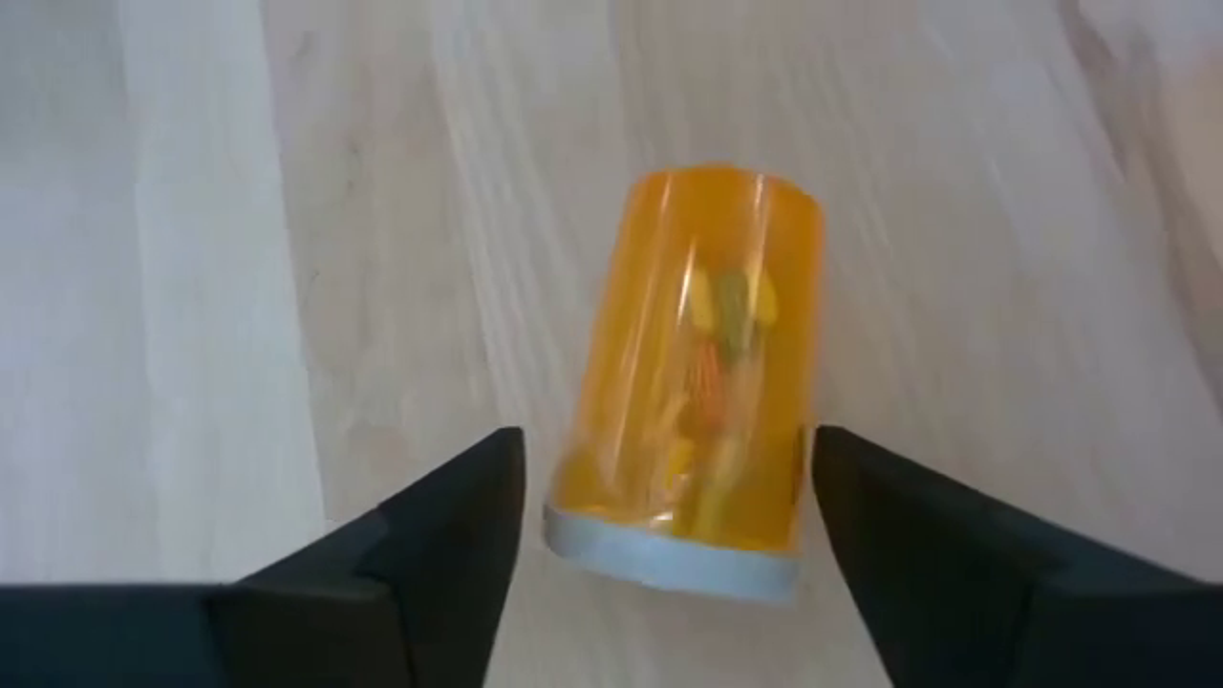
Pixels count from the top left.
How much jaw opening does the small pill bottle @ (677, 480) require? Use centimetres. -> My estimate is 3.8 cm.
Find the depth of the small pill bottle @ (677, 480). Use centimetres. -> The camera is 9.2 cm from the small pill bottle @ (677, 480).
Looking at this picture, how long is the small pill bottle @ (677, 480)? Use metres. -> 0.069 m.
